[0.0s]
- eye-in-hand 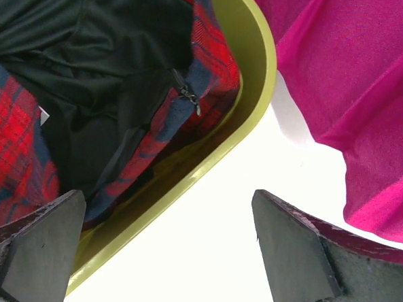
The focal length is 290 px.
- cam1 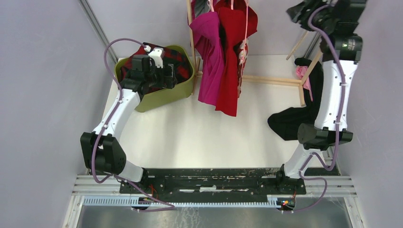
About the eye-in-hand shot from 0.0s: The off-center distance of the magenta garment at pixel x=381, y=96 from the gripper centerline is 16.3 centimeters to the right.
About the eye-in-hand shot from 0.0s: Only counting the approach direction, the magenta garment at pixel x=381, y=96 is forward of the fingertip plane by 9.6 centimeters.
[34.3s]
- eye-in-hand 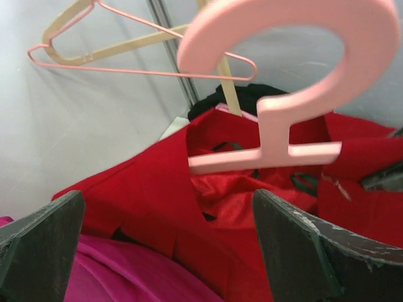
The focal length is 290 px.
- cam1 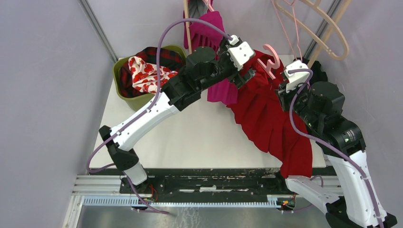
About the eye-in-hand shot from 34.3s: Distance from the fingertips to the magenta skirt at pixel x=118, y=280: 12.5 centimeters.
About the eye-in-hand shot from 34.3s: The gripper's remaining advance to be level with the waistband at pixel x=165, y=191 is 2.6 centimeters.
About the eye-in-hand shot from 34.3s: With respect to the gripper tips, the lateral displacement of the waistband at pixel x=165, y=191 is 0.3 centimeters to the left.
